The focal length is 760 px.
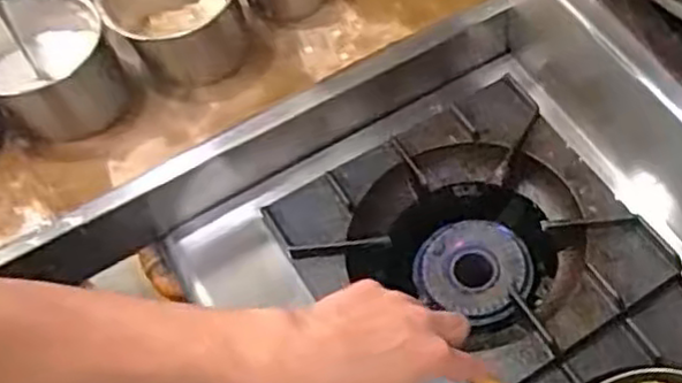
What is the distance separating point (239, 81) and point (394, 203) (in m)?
0.194

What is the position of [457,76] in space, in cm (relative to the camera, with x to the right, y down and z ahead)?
(13.4, -12.8, 85.3)

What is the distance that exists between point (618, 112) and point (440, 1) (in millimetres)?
226

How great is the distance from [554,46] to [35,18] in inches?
19.91

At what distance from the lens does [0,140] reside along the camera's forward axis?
79.9cm

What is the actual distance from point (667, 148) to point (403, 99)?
0.293 metres

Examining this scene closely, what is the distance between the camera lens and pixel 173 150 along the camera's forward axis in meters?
0.786

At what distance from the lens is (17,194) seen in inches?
31.04

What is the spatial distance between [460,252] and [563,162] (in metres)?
0.147

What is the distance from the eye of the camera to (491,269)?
79.8cm

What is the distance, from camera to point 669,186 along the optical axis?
0.773 m

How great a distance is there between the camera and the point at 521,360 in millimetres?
659

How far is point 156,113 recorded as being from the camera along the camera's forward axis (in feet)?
2.655

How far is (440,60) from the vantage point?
82.8cm

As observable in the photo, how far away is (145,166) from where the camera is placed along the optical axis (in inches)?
30.89

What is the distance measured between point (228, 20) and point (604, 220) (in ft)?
1.402

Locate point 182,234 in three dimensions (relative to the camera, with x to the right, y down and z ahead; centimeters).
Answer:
(-14.8, 4.5, 82.9)

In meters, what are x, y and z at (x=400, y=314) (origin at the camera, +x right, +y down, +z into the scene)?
(0.037, 0.074, 0.455)
